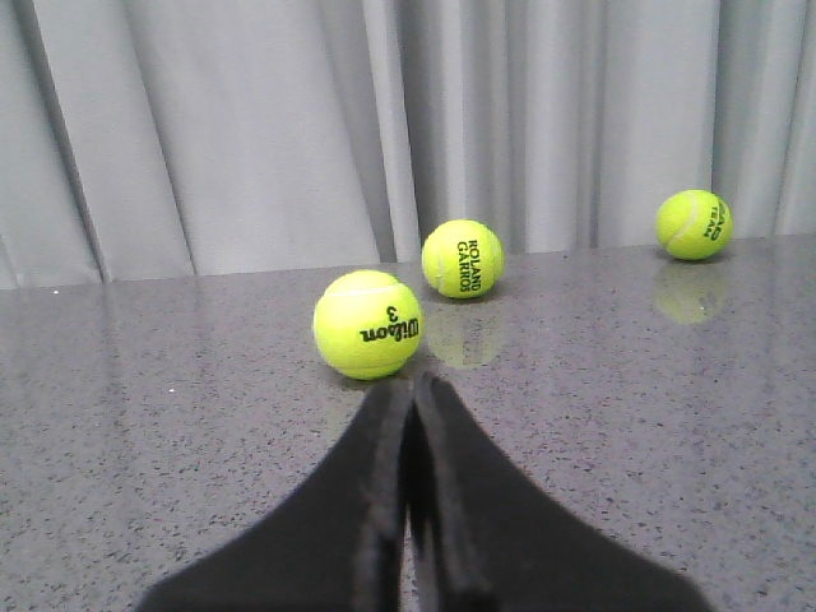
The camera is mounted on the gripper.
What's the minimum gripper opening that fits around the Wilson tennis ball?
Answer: I'd put it at 0.067 meters.
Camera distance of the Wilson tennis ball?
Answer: That's 0.362 meters.
